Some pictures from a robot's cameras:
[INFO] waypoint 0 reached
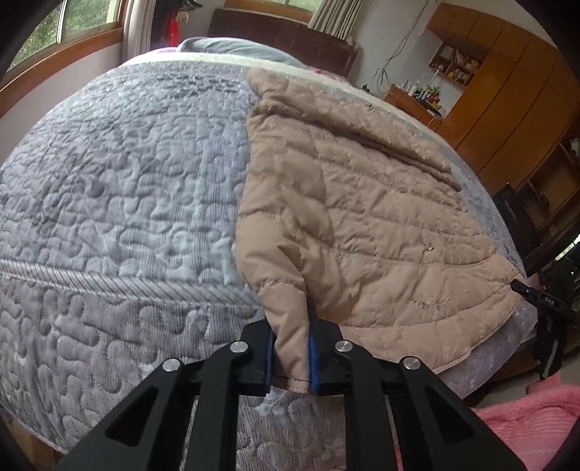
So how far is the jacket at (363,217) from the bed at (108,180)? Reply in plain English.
Just about 11.1 inches.
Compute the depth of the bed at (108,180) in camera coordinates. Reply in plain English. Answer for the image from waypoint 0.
About 6.8 inches from the camera.
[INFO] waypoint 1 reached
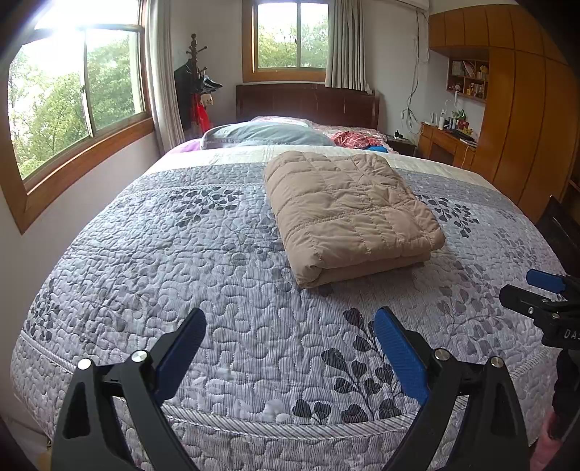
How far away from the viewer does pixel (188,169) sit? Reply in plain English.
The depth is 23.8 inches.
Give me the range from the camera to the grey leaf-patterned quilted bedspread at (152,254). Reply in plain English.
Roughly 13.2 inches.
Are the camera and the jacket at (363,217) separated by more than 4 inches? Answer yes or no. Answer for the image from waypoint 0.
yes
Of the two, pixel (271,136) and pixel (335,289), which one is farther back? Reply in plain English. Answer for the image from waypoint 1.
My answer is pixel (271,136).
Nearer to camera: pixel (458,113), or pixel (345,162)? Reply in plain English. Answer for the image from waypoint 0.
That's pixel (345,162).
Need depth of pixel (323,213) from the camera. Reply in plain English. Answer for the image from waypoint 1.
I'd say 11.3 inches.
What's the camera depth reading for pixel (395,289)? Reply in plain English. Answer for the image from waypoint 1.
About 11.2 inches.
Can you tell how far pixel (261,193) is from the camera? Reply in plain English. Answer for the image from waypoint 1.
It's 18.8 inches away.
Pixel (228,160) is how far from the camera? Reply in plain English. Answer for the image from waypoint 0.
Pixel (228,160) sits about 9.3 inches away.
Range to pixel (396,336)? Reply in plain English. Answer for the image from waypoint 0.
Depth: 6.6 inches.
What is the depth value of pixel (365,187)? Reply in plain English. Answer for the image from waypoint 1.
Looks like 12.8 inches.
